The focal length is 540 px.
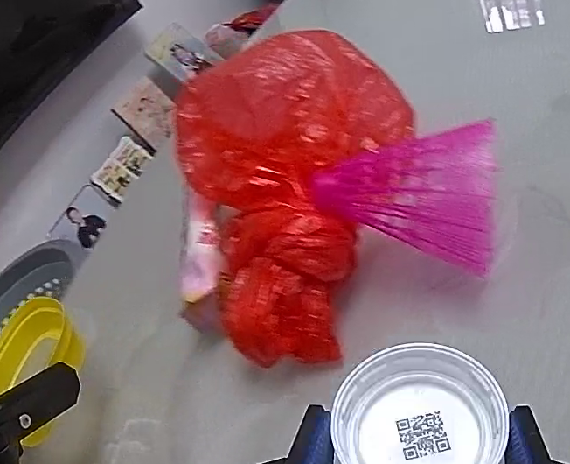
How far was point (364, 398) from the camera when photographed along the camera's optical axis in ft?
0.401

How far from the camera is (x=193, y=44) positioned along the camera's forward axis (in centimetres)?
159.9

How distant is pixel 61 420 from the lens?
0.264 m

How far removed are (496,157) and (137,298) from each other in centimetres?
20.9

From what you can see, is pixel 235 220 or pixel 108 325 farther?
pixel 108 325

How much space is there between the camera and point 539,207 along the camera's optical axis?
0.208m

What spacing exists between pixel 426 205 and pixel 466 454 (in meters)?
0.095

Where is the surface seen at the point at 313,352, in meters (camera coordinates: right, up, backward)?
(0.010, -0.045, -0.199)

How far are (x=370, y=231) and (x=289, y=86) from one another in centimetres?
7.6

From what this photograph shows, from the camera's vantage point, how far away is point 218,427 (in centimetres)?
20.8

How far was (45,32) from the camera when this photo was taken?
1.137m

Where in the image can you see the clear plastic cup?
[420, 438]

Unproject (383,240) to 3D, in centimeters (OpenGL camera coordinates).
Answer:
(4.4, -0.4, -23.7)

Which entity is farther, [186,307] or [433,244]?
[186,307]

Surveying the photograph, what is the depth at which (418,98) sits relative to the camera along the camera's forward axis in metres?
0.316

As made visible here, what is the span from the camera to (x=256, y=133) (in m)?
0.232

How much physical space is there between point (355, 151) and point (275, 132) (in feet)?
0.115

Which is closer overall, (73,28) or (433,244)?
(433,244)
